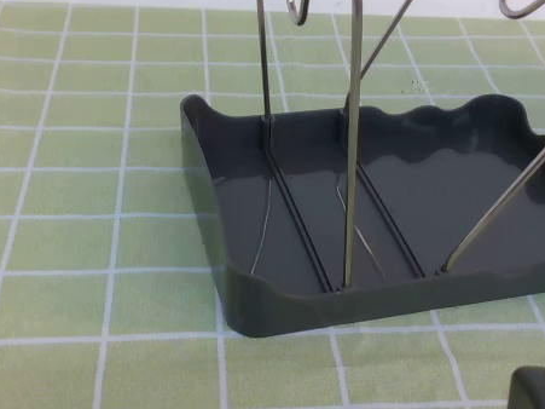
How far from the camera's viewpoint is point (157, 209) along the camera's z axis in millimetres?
396

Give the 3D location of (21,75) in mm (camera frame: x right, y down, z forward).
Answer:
(-170, -87, 502)

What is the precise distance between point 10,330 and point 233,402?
0.344 feet

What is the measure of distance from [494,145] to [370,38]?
16.0 cm

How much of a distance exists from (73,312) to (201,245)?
7.5 cm

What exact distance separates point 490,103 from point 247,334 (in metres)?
0.246

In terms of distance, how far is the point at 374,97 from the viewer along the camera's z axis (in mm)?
513

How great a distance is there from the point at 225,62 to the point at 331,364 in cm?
28.8

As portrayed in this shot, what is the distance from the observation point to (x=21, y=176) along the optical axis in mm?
413

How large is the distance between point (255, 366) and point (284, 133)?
6.95 inches

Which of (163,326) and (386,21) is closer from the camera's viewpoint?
(163,326)

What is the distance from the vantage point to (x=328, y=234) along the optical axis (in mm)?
392

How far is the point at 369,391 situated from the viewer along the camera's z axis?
1.007 ft

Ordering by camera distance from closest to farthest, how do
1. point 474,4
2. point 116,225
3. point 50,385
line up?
point 50,385
point 116,225
point 474,4

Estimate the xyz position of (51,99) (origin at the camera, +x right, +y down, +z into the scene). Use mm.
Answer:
(-143, -68, 481)

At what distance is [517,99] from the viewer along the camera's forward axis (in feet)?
1.715

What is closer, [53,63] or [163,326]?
[163,326]

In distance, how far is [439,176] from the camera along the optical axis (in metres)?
0.441

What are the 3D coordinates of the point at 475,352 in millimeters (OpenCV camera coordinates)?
(92, 67, 328)

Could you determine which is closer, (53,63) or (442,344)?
(442,344)

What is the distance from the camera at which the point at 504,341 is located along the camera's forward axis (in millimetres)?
335

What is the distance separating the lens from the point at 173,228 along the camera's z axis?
1.263 feet

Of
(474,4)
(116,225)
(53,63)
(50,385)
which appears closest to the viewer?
(50,385)
